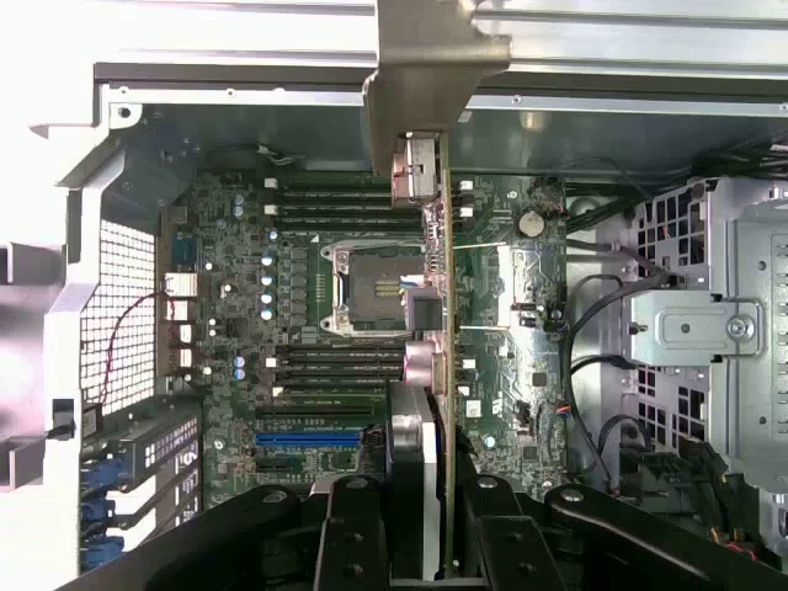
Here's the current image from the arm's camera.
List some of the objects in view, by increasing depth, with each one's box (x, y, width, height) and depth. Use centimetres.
black memory slot: [277, 363, 126, 15], 38.6 cm
black memory slot: [273, 377, 115, 13], 38.7 cm
black memory slot: [282, 351, 122, 15], 38.7 cm

